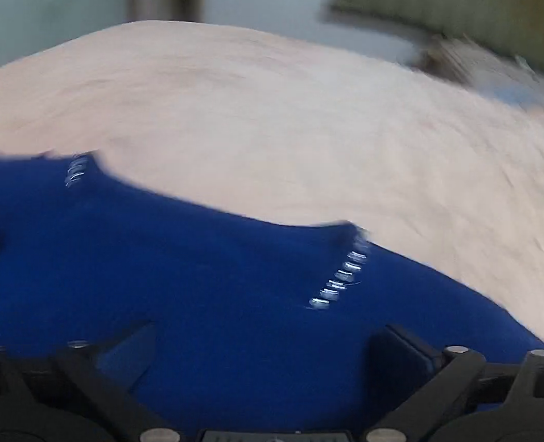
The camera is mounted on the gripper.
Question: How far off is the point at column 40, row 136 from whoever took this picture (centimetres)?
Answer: 25.8 centimetres.

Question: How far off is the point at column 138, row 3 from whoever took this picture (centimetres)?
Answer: 127.3 centimetres.

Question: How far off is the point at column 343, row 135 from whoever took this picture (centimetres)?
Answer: 28.9 centimetres.

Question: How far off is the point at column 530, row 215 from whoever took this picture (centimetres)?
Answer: 23.8 centimetres.

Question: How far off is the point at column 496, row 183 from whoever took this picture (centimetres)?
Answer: 26.4 centimetres.

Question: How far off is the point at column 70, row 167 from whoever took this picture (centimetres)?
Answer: 21.6 centimetres.

